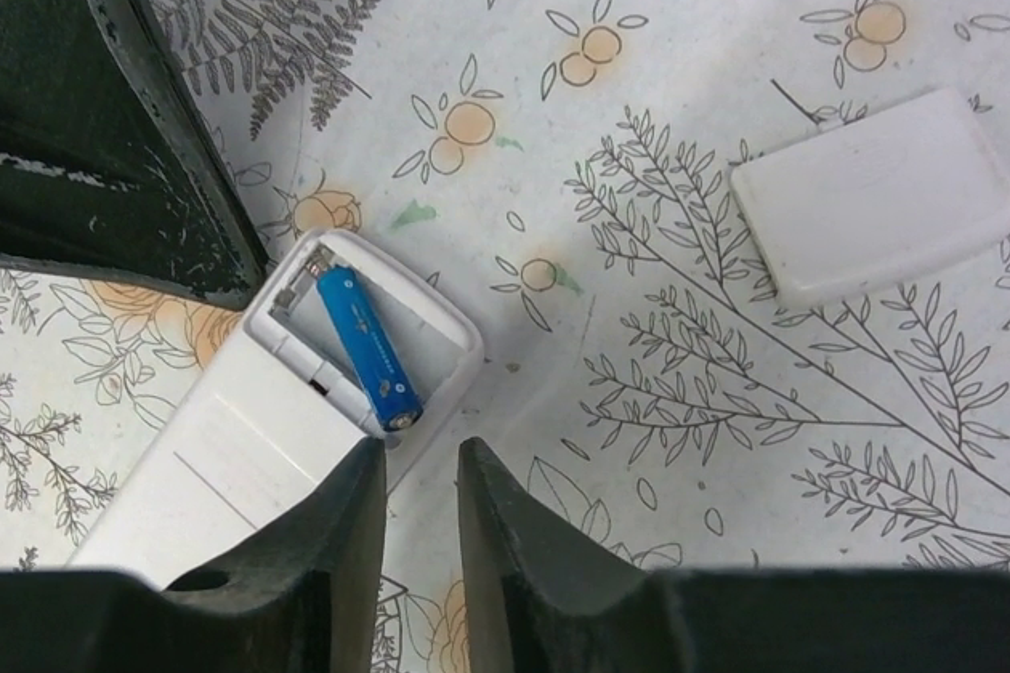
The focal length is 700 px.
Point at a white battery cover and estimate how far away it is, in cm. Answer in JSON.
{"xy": [880, 193], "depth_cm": 14.7}
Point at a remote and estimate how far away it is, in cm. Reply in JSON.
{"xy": [236, 459], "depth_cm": 16.4}
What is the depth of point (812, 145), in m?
0.151
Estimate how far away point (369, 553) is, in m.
0.116
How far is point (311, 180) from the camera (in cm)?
18.5
